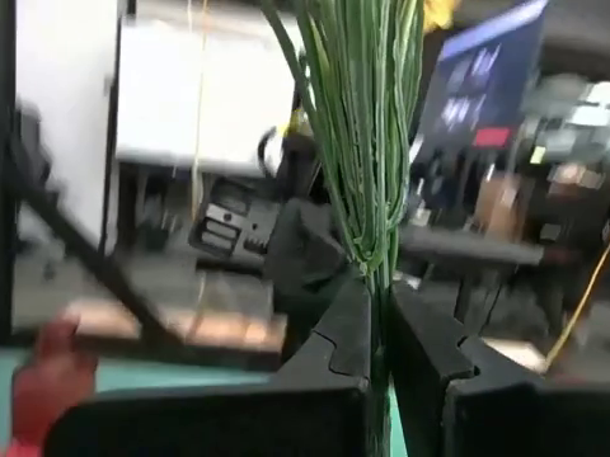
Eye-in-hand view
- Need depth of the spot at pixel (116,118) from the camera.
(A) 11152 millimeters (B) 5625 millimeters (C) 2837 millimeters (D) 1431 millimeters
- C
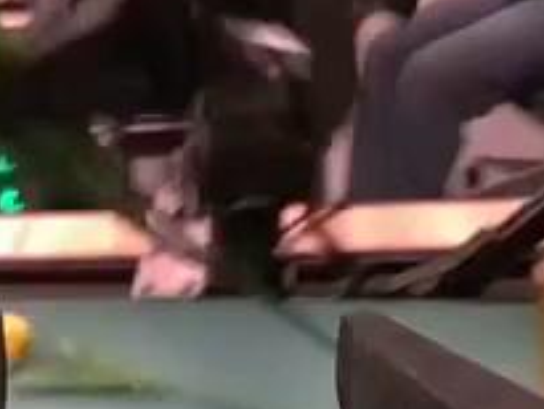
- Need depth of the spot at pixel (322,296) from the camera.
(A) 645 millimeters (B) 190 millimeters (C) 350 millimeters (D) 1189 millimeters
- A
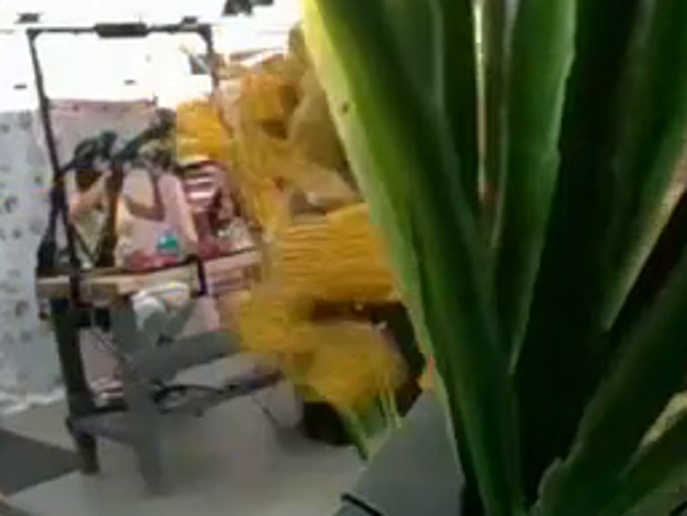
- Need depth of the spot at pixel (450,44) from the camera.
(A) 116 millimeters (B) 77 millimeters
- B
